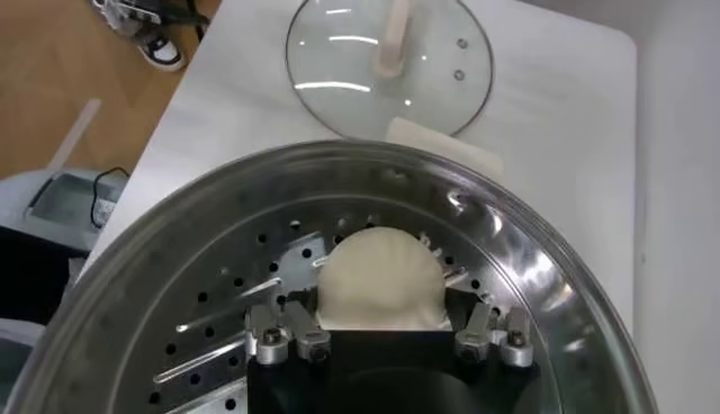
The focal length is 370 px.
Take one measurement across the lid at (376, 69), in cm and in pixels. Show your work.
Physical span ≈ 27.7 cm
Endpoints: (288, 69), (492, 69)
Span in pixels = 492 − 288 = 204 px
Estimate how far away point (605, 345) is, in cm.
19.6
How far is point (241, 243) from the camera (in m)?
0.262
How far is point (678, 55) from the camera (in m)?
0.489
